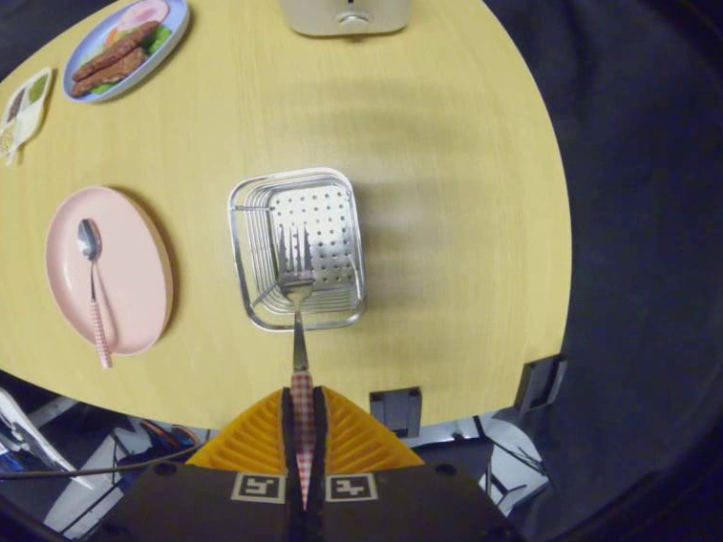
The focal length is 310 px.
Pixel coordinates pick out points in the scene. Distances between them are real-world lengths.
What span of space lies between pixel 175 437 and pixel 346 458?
1522 mm

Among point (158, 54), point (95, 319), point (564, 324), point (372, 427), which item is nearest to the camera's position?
point (372, 427)

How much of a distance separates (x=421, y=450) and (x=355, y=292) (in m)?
0.613

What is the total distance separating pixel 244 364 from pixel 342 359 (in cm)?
10.5

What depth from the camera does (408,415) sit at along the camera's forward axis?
302 millimetres

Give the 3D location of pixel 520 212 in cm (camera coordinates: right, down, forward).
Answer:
(16.3, -6.4, 27.6)

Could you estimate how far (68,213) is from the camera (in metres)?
0.225

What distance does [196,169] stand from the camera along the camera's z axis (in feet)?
0.819

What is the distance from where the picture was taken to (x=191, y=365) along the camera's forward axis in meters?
0.299

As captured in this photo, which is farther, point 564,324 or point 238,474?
point 564,324

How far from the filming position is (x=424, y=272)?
284 mm

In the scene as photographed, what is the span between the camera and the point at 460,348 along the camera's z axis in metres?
0.305

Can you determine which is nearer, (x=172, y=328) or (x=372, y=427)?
(x=372, y=427)

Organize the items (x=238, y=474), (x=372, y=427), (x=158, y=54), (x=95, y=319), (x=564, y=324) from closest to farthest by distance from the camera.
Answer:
(x=238, y=474), (x=372, y=427), (x=158, y=54), (x=95, y=319), (x=564, y=324)

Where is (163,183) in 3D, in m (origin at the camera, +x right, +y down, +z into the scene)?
(-0.195, -0.101, 0.250)

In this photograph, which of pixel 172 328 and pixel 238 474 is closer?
pixel 238 474

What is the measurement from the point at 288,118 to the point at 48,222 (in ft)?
1.198

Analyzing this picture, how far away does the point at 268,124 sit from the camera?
0.801 ft

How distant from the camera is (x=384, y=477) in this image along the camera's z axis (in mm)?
68

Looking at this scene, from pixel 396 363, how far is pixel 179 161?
1.058 ft

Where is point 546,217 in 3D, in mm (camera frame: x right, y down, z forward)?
(200, -61, 278)

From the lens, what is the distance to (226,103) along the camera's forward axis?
235 mm

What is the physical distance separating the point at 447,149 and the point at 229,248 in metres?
0.232
